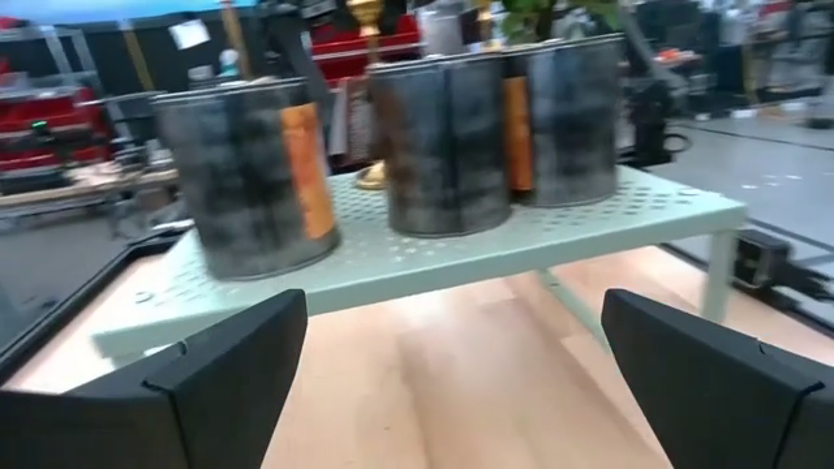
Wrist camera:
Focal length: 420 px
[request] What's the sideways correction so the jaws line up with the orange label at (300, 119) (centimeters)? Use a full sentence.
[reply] Laterally, the orange label at (300, 119) lies away from the gripper tips by 6.8 cm to the left.
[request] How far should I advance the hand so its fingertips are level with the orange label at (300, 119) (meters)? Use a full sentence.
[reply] Ignoring sideways offset, the orange label at (300, 119) is ahead of the fingertips along the gripper's pointing direction by 0.113 m.
